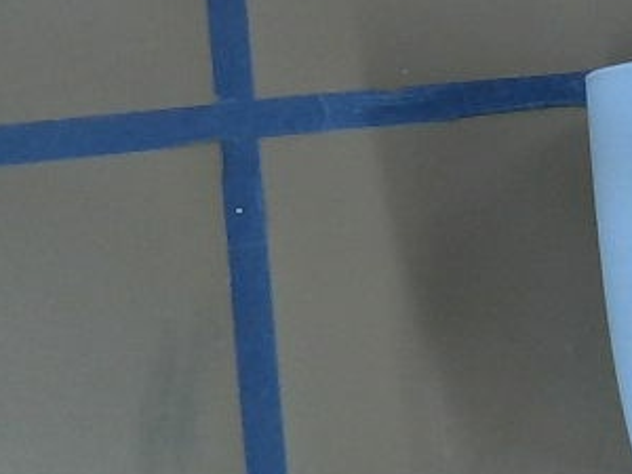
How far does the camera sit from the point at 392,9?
9.79 inches

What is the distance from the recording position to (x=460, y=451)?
24.4 centimetres

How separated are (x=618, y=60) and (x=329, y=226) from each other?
87mm

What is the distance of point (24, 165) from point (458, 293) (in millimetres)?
111

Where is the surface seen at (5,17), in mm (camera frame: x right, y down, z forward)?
(-76, -54, 248)

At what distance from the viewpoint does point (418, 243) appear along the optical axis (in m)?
0.246

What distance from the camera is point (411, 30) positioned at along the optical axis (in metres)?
0.248

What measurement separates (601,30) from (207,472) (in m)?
0.150

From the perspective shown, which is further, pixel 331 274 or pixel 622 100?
pixel 331 274

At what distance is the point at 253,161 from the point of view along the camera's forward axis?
247 millimetres

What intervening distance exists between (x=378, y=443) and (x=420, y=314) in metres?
0.033

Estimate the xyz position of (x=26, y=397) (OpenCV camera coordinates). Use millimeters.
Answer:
(-69, 38, 245)

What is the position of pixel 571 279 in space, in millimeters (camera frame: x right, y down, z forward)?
(66, 11, 246)

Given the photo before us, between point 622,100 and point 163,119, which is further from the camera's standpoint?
point 163,119

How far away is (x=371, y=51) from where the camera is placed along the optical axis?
24.8cm

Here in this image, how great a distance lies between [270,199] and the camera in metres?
0.247

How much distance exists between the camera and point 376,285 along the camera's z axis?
24.6 centimetres

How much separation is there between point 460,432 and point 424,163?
6.9 cm

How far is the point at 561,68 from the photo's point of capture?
0.248 m
